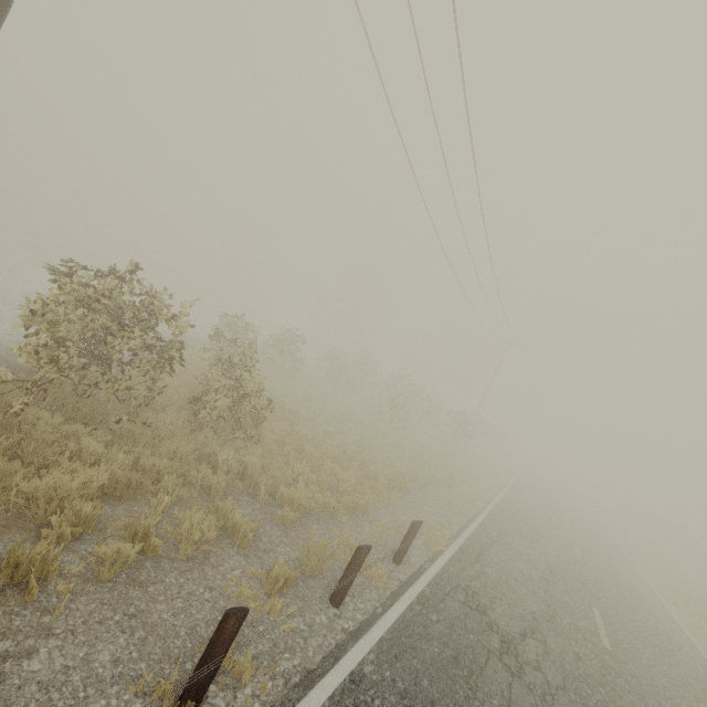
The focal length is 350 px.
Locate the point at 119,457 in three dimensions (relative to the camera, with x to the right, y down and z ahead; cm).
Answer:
(-394, 176, 596)

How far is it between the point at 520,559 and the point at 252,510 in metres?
8.82

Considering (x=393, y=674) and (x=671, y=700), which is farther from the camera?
(x=671, y=700)

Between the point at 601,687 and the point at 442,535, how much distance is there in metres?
4.20

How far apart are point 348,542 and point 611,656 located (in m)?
6.33

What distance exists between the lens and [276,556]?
19.0 ft

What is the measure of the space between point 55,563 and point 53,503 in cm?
75

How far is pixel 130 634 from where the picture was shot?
3580 millimetres

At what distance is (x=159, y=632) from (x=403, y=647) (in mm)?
3276

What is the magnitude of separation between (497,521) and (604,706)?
805 cm

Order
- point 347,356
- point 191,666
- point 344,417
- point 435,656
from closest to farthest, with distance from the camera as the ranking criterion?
point 191,666 → point 435,656 → point 344,417 → point 347,356

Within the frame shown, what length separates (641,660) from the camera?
27.1 feet

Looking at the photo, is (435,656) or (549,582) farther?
(549,582)

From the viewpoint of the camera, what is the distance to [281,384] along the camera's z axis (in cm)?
1845

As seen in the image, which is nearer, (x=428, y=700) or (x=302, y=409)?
(x=428, y=700)

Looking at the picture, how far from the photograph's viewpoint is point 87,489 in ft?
15.7

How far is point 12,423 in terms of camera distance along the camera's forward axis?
561cm

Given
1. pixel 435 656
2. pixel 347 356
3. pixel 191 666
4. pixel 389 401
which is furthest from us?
pixel 347 356

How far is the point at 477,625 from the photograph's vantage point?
250 inches

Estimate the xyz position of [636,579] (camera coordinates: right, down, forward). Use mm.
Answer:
(13063, 10415, 16297)

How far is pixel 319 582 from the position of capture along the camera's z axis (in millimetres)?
5711

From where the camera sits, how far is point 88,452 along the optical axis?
5.84 m

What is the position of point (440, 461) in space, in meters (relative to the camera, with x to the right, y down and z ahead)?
(4.76, 5.91, 19.39)
